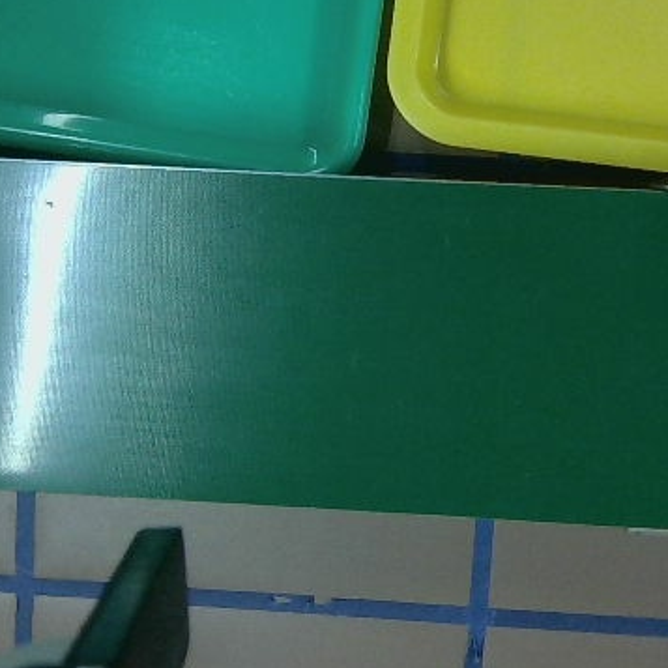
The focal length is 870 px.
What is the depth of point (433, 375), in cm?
38.2
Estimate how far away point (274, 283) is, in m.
0.383
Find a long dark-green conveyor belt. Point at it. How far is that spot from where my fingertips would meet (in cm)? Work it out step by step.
Where the fingertips would meet: at (443, 541), depth ≈ 16.0 cm
Long dark-green conveyor belt: at (549, 354), depth ≈ 37.9 cm
Forward = object depth - fingertip depth = 37.9 - 16.0 = 21.9 cm
Right of the fingertips ≈ 6.2 cm
Down from the fingertips ≈ -0.3 cm
Straight-line distance = sqrt(forward^2 + right^2 + down^2) = sqrt(21.9^2 + 6.2^2 + (-0.3)^2) = 22.8 cm
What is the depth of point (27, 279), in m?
0.387
